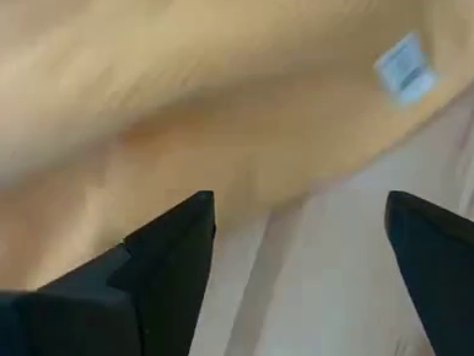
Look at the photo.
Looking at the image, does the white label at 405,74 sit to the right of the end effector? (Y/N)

Y.

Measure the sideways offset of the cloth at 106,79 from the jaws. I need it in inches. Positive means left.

3.2

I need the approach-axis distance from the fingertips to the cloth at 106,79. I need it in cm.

7.5

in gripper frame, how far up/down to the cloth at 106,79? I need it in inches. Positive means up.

0.8

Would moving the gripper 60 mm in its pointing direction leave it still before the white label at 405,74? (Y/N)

Y.

